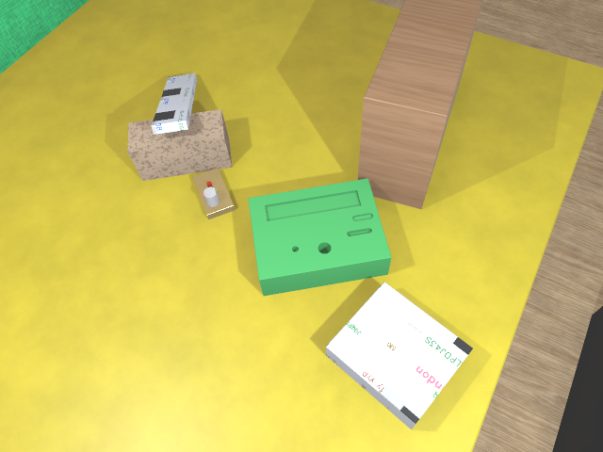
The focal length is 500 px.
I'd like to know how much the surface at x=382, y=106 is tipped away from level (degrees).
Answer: about 89 deg
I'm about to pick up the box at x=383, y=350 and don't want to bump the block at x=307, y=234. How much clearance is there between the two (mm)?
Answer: about 22 millimeters
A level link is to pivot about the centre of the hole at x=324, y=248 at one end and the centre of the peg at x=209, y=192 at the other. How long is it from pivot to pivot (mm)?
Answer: about 170 millimeters
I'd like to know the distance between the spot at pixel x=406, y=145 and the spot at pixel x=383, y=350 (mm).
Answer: about 223 millimeters
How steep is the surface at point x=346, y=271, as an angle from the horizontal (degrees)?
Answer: about 90 deg
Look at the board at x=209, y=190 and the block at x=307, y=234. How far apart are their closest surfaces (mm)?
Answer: about 26 millimeters
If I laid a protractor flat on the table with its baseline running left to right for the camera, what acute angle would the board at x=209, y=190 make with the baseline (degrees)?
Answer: about 68 deg
